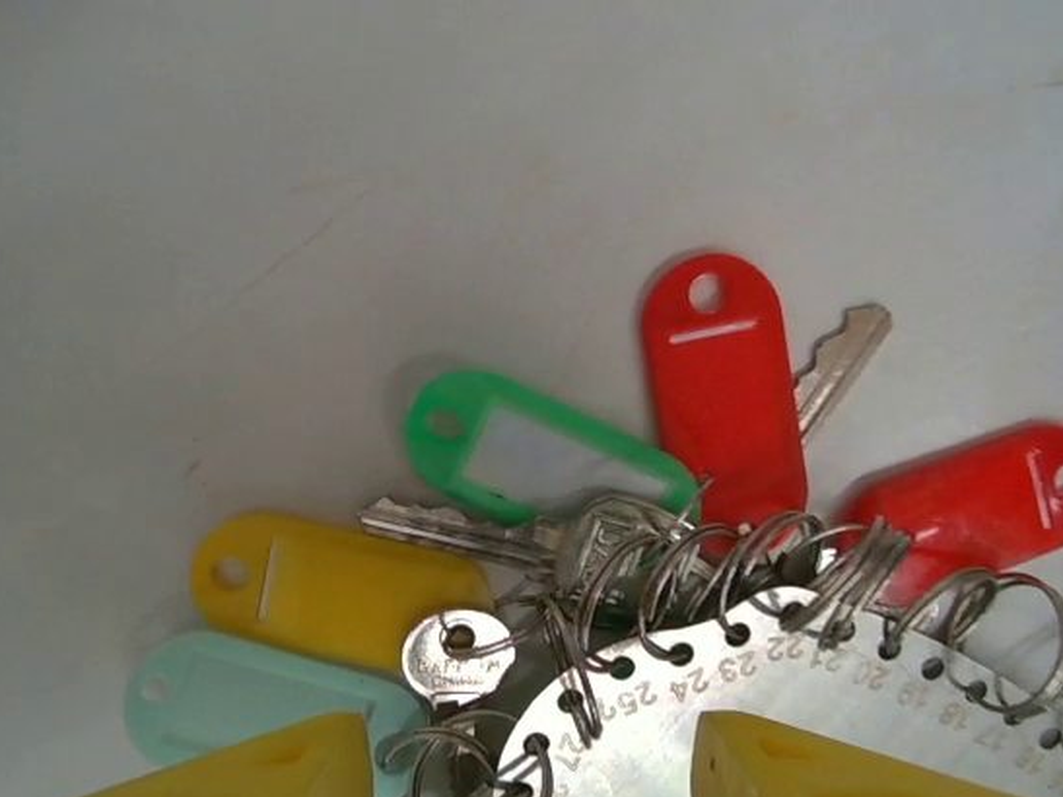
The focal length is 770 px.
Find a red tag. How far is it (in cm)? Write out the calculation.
Location: (716, 335)
Edges: (702, 255), (742, 522)
Span in the image = √((742 - 702)² + (522 - 255)²) = 270 px
True span ≈ 4.3 cm
Depth = focal length × true span / span in the image = 770 × 4.3 / 270 = 12.3 cm
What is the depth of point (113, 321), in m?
0.114
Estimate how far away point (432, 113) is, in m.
0.112
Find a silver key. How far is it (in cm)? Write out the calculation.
Location: (840, 354)
Edges: (799, 412), (876, 305)
Span in the image = √((876 - 799)² + (412 - 305)²) = 132 px
True span ≈ 2.1 cm
Depth = focal length × true span / span in the image = 770 × 2.1 / 132 = 12.2 cm
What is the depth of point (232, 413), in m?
0.118
